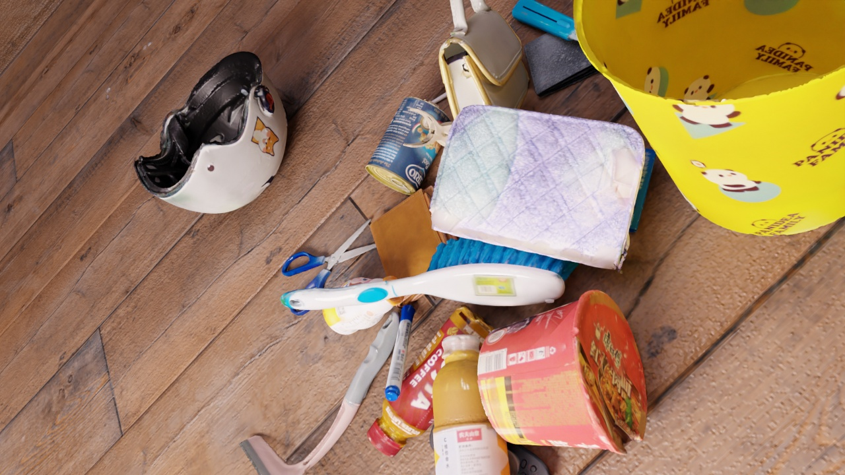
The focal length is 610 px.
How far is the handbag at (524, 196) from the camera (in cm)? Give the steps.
Edges: (440, 161), (635, 200)
Real size across the view ≈ 19.7 cm
Apparent size = sqrt((635 - 440)^2 + (200 - 161)^2) = 199 px
Distance = focal length * real size / apparent size = 610 * 19.7 / 199 = 60.4 cm
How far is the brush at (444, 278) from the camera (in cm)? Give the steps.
Edges: (285, 293), (565, 287)
Real size across the view ≈ 30.4 cm
Apparent size = sqrt((565 - 285)^2 + (293 - 287)^2) = 280 px
Distance = focal length * real size / apparent size = 610 * 30.4 / 280 = 66.2 cm
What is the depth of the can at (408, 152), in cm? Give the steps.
Edges: (434, 103), (387, 187)
Real size across the view ≈ 12.7 cm
Apparent size = sqrt((434 - 387)^2 + (187 - 103)^2) = 96 px
Distance = focal length * real size / apparent size = 610 * 12.7 / 96 = 80.7 cm
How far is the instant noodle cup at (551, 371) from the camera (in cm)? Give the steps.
Edges: (478, 373), (644, 374)
Real size across the view ≈ 15.0 cm
Apparent size = sqrt((644 - 478)^2 + (374 - 373)^2) = 166 px
Distance = focal length * real size / apparent size = 610 * 15.0 / 166 = 55.1 cm
